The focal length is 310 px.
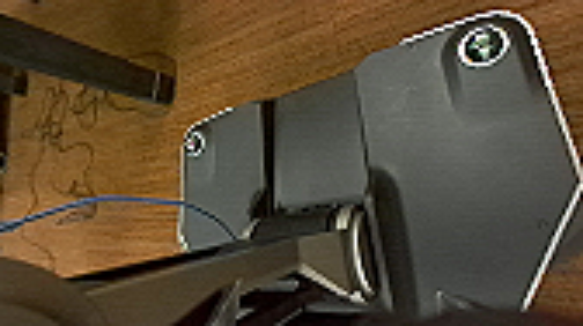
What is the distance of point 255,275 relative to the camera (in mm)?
261

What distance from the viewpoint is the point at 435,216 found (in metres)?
0.41

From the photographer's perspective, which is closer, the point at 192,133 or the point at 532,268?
the point at 532,268

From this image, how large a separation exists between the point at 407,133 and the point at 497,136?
107 millimetres

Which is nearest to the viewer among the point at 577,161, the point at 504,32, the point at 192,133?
the point at 577,161

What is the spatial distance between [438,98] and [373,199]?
16.9 cm

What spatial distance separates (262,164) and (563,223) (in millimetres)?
426

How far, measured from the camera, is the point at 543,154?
361 mm

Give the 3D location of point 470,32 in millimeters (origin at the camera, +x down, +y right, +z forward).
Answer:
(-173, 238, 416)

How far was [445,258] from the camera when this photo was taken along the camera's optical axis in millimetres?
392

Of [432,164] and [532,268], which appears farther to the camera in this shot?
[432,164]

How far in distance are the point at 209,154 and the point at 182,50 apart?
1.529 feet

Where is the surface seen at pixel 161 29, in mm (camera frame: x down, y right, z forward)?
(-428, -414, 1004)

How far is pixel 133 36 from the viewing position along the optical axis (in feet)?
3.66

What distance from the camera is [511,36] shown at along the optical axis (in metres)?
0.39

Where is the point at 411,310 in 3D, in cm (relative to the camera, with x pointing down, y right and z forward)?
(18.7, 15.2, 39.6)

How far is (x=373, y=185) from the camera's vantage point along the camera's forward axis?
17.70 inches

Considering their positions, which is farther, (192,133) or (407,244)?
(192,133)

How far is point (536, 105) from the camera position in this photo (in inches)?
14.62

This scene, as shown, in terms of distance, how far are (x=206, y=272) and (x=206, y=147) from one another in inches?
18.45

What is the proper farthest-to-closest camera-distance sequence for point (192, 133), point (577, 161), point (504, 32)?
point (192, 133)
point (504, 32)
point (577, 161)

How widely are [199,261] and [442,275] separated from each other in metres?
0.31

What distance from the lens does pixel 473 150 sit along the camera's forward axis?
402 millimetres
